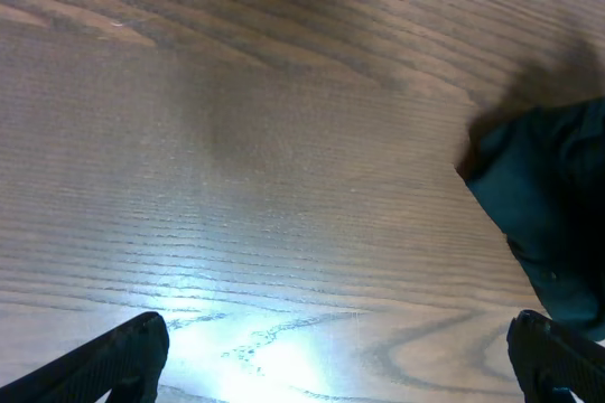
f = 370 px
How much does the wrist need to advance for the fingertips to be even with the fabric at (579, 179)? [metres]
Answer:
approx. 0.193 m
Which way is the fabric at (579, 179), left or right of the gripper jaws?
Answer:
right
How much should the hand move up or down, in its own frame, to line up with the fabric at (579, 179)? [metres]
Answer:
down by 0.037 m
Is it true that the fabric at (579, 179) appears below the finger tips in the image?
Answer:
no
